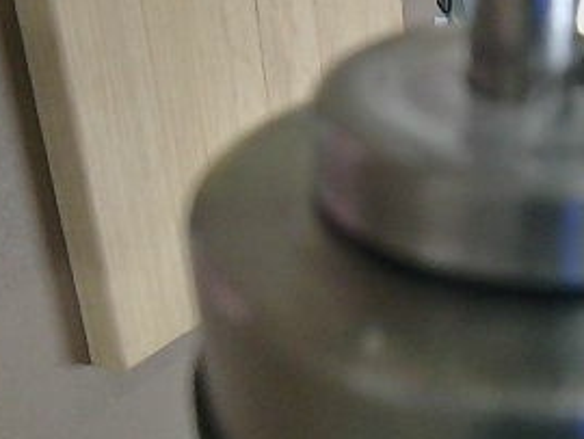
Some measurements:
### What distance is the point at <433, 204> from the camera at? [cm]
20.2 centimeters

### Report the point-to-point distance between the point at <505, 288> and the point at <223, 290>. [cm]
6.2 centimeters

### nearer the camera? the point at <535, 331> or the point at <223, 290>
the point at <535, 331>

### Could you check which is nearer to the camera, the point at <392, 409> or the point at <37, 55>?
the point at <392, 409>

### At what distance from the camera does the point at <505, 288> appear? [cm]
20.0 centimeters

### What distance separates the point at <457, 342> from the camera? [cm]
18.9 centimeters

